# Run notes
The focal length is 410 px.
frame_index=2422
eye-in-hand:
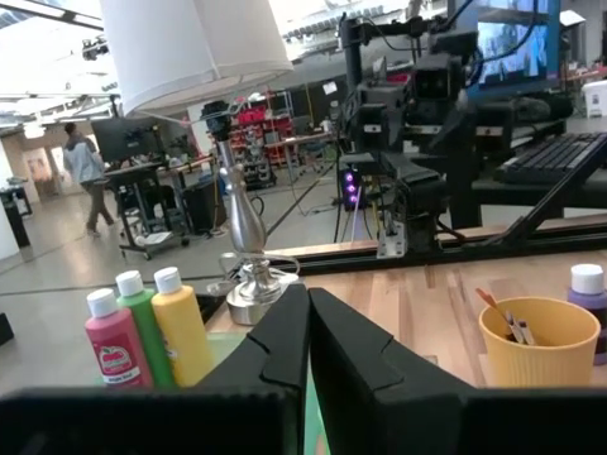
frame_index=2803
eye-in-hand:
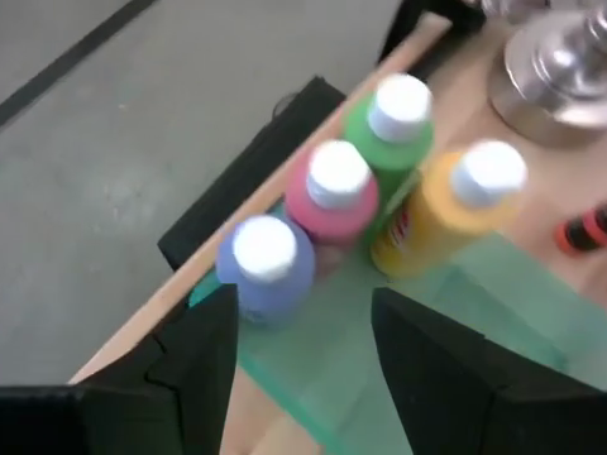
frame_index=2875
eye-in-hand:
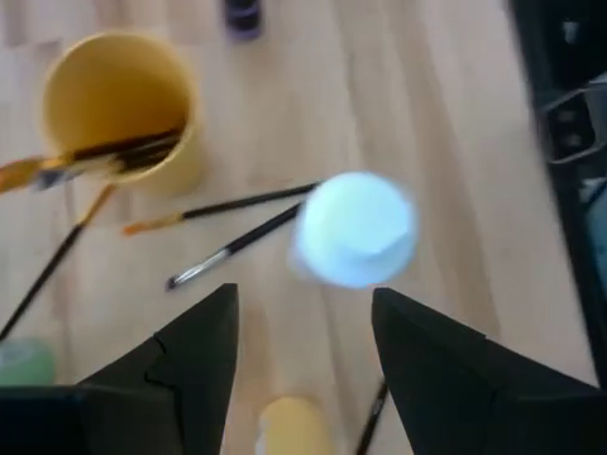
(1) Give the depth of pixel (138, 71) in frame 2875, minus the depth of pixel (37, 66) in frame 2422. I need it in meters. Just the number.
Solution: -4.06
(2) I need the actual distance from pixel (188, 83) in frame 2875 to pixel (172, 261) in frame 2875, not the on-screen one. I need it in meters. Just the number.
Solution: 0.13
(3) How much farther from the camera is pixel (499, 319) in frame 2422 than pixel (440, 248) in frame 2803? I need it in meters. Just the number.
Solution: 0.11
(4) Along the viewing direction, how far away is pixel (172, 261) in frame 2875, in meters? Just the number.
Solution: 0.29
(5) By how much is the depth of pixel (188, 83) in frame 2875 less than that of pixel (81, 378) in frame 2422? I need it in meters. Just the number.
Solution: 1.75
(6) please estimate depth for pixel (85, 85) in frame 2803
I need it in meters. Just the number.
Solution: 1.33
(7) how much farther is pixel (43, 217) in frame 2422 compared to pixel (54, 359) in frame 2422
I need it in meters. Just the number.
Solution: 2.71
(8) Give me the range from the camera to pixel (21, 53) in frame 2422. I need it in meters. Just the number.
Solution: 4.20
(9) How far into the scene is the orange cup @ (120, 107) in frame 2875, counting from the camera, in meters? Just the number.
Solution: 0.25
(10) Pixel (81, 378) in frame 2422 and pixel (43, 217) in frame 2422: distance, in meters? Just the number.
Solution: 3.73
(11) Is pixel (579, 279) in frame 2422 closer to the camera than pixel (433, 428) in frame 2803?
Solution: No.
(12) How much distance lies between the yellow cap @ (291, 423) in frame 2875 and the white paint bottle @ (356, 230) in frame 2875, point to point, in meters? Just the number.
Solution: 0.14
